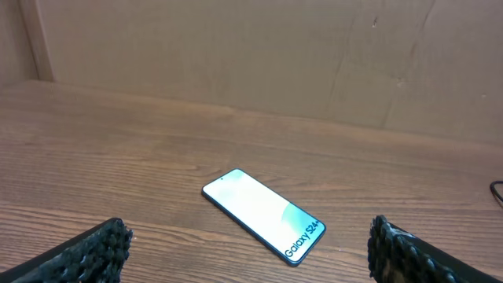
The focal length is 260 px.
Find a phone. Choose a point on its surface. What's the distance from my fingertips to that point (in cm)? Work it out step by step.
Where the fingertips would meet: at (249, 232), depth ≈ 9.5 cm
Phone: at (273, 219), depth ≈ 31.5 cm
Forward = object depth − fingertip depth = 31.5 − 9.5 = 22.0 cm
Right of the fingertips ≈ 2.7 cm
Down from the fingertips ≈ 6.2 cm
Distance = √(forward² + right² + down²) = √(22.0² + 2.7² + 6.2²) = 23.0 cm
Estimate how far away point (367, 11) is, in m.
0.511
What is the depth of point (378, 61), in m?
0.557
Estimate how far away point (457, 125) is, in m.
0.617
